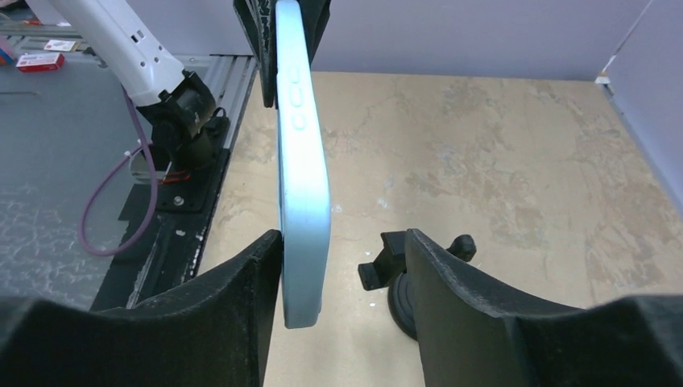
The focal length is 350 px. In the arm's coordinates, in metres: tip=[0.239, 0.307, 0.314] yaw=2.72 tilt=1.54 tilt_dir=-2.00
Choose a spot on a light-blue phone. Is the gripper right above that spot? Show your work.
Light-blue phone: pixel (302, 161)
Spot straight below the gripper: (344, 376)
Offset right in the image ≈ -0.011 m
Offset up in the image ≈ -0.013 m (as if seen from straight overhead; perspective puts the point's pixel above the landing spot)
Image right, in the arm's axes = (cos(yaw), sin(yaw)) = (cos(2.72), sin(2.72)) = (-0.912, 0.409)
Image up, in the arm's axes = (-sin(yaw), cos(yaw)) = (-0.409, -0.912)
Move = offset right * image right + offset up * image up = -0.011 * (-0.912, 0.409) + (-0.013) * (-0.409, -0.912) = (0.015, 0.007) m
Goal = tip + move = (0.239, 0.307) + (0.015, 0.007) = (0.254, 0.314) m
Length of the move = sqrt(0.015^2 + 0.007^2) = 0.017 m
Lined up (within 0.02 m)? 0.017 < 0.02, so yes
